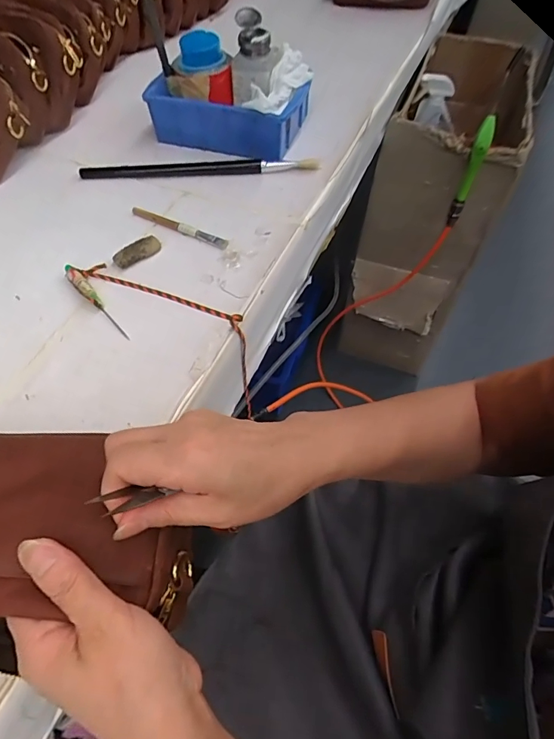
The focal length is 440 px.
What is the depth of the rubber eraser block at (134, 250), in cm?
47.6
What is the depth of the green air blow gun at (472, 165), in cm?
76.4
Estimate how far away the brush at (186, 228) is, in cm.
50.3
